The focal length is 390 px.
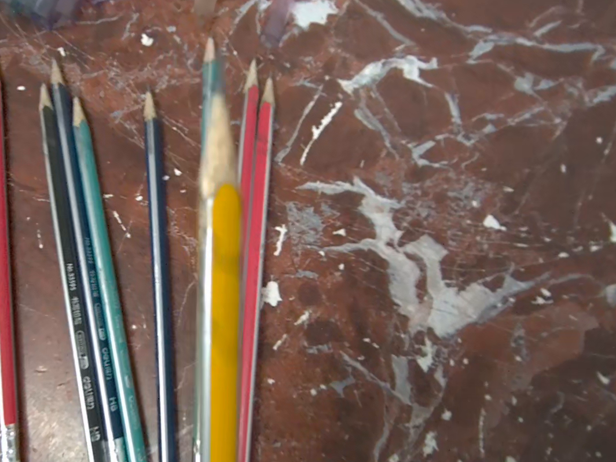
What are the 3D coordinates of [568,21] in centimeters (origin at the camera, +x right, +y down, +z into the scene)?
(10.8, -8.3, 21.1)

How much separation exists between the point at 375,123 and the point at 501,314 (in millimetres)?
90

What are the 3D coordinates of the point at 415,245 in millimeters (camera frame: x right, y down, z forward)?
(42, 7, 179)

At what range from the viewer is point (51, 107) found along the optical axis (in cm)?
16.5

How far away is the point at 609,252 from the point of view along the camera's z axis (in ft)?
0.620

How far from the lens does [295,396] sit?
0.516ft

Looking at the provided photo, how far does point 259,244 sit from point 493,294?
0.096 meters

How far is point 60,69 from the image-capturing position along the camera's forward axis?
0.572 ft

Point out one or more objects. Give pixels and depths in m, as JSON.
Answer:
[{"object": "bench", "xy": [512, 343], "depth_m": 0.175}, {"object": "eleven pencils", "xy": [0, 260], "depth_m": 0.145}, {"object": "yellow pencil", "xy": [224, 314], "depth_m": 0.062}]

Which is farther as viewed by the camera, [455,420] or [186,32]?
[186,32]

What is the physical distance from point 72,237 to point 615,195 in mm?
226

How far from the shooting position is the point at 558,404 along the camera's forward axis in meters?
0.172

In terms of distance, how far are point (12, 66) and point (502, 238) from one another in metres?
0.234

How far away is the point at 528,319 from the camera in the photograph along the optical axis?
0.585ft

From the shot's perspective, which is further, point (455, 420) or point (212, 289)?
point (455, 420)

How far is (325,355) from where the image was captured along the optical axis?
163mm

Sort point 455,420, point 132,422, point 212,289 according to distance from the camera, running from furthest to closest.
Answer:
point 455,420 > point 132,422 > point 212,289

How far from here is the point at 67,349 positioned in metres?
0.146
